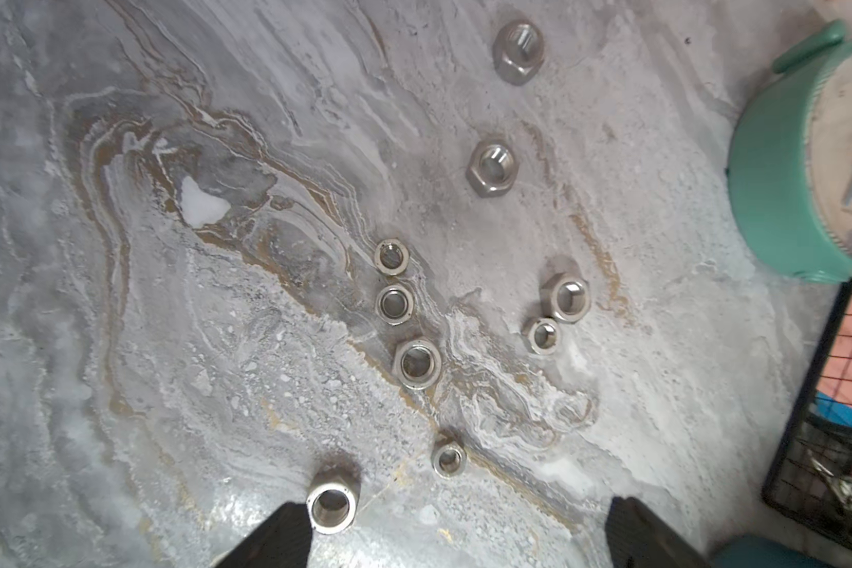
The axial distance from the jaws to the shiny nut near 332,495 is 5 centimeters.
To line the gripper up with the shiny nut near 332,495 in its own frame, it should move 6 centimeters to the left and 6 centimeters down.
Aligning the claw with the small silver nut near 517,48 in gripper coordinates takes 3 centimeters to the right and 12 centimeters up.
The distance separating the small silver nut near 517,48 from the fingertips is 20 centimeters.
